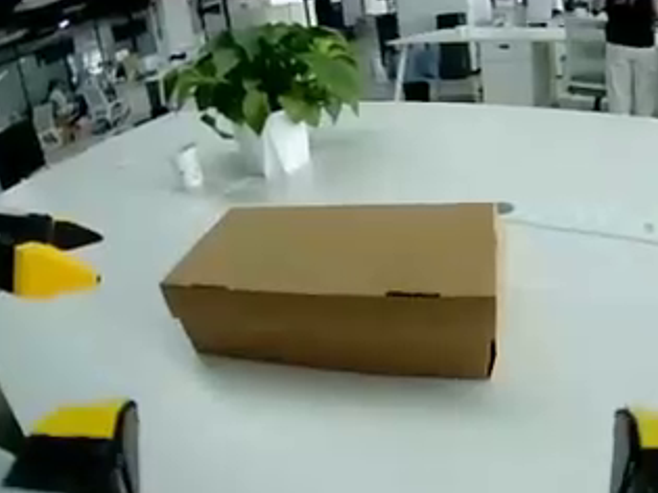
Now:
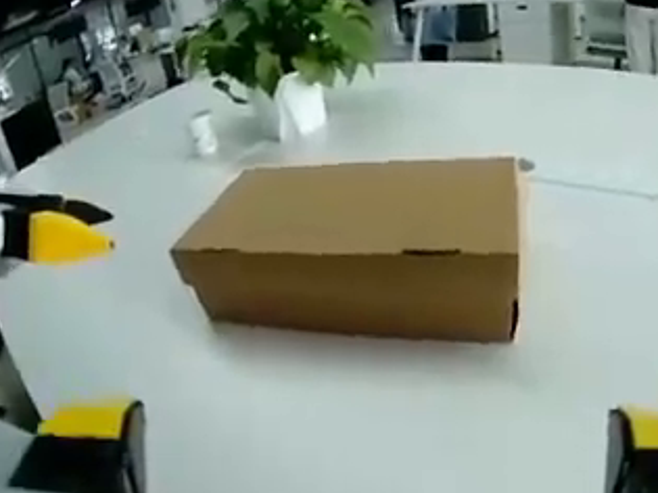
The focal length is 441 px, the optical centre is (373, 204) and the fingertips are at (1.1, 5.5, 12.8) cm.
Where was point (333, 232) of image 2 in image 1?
[319, 273]
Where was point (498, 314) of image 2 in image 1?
[478, 353]
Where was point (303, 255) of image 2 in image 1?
[290, 294]
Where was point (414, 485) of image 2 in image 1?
out of view
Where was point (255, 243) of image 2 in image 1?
[243, 281]
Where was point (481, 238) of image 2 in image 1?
[460, 281]
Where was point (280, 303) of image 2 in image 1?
[267, 339]
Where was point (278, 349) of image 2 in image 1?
[267, 383]
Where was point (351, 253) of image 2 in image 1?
[337, 293]
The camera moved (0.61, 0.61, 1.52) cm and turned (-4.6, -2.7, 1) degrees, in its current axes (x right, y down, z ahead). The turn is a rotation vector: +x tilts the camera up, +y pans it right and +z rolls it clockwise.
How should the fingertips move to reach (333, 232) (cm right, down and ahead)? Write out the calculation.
Match in image 1: (319, 273)
Lens distortion: small
Without the rotation = (319, 273) rotated by (4.6, 2.7, -1) degrees = (341, 238)
Parallax in x = 341 − 333 = 8 px, too small to triangulate
Estimated depth ≈ 34.3 cm
Right of the camera ≈ -3.2 cm
Down from the camera ≈ 2.3 cm
From the fingertips = (right, down, depth) − fingertips = (-3.2, 2.3, 34.3) − (1.1, 5.5, 12.8) = (-4.3, -3.2, 21.5) cm
Between the fingers? no
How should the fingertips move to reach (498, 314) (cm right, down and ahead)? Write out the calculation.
Match in image 1: (478, 353)
Lens distortion: small
Without the rotation = (478, 353) rotated by (4.6, 2.7, -1) degrees = (500, 314)
Parallax in x = 500 − 498 = 2 px, too small to triangulate
Estimated depth ≈ 31.4 cm
Right of the camera ≈ 9.3 cm
Down from the camera ≈ 8.3 cm
From the fingertips = (right, down, depth) − fingertips = (9.3, 8.3, 31.4) − (1.1, 5.5, 12.8) = (8.2, 2.8, 18.6) cm
Between the fingers? no
